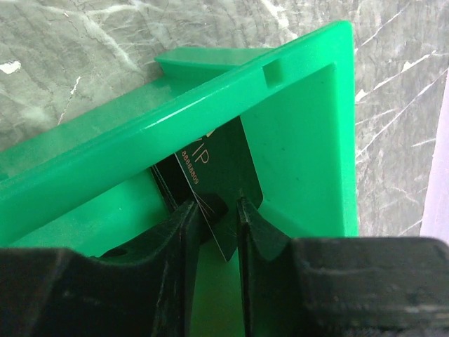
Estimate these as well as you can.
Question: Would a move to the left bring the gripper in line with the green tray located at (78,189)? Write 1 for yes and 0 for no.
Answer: 1

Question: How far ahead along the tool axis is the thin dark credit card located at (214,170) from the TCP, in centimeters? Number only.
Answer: 1.6

